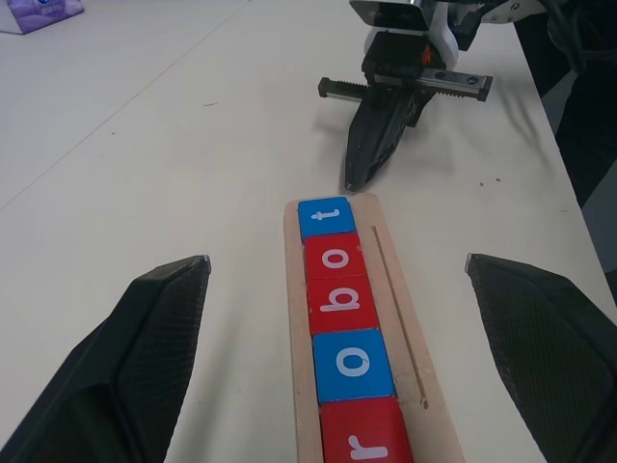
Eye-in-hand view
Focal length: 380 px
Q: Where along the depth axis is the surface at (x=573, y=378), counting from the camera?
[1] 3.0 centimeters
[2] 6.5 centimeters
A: 2
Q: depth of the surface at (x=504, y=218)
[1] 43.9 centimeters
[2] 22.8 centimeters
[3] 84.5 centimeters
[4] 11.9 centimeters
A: 2
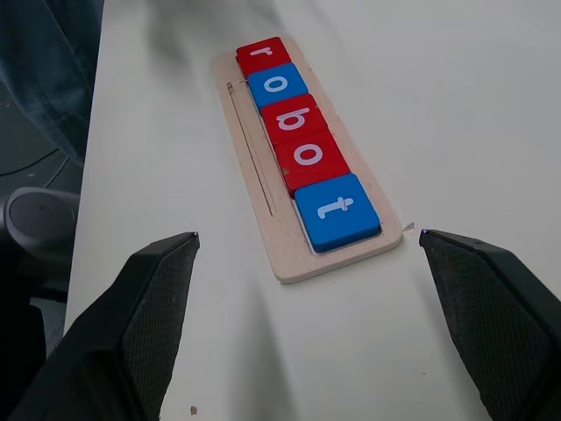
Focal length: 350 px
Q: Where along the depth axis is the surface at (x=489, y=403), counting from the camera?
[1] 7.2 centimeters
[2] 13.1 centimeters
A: 1
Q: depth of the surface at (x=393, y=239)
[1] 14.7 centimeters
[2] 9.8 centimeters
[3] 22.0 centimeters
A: 1
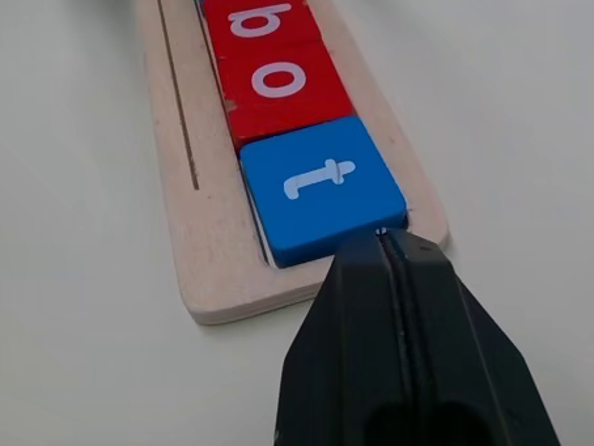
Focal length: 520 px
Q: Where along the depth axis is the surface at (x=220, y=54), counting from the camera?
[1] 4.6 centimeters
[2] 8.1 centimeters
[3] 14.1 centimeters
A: 3
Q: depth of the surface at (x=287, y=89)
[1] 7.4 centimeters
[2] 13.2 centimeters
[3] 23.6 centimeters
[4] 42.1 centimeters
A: 2
